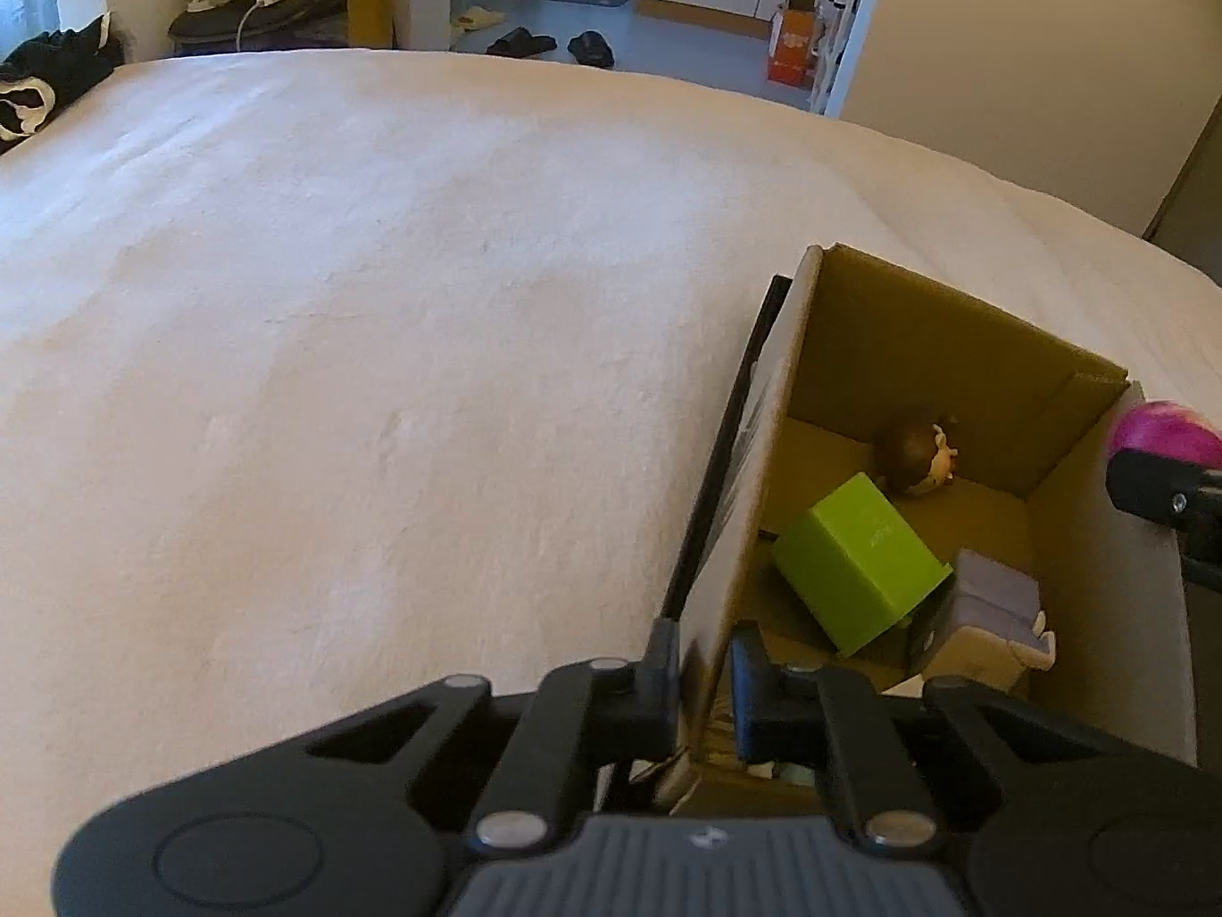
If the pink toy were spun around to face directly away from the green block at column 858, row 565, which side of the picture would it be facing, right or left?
right
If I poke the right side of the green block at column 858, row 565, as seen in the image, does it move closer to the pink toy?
no
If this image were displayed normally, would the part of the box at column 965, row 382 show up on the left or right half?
right
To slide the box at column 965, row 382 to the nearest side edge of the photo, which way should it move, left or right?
right
